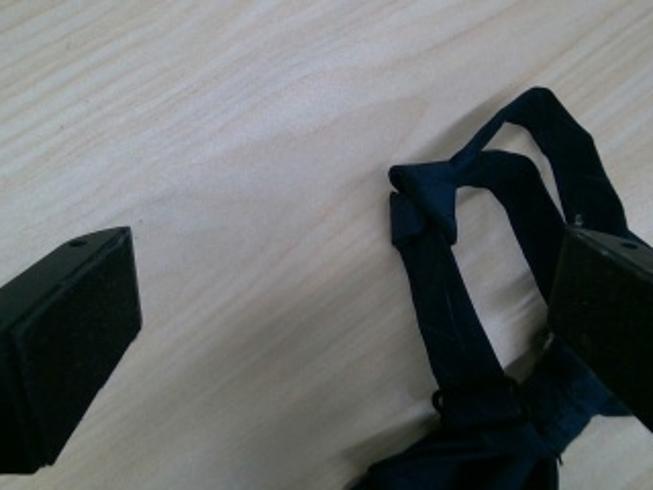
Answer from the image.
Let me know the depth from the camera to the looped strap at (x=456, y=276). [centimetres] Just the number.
11.8
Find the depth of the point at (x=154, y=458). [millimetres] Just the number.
126
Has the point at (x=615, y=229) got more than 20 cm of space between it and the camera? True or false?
False.
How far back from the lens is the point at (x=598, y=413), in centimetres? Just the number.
13.1
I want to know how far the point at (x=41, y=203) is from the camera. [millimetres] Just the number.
133
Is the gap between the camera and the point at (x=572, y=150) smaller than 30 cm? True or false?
True.
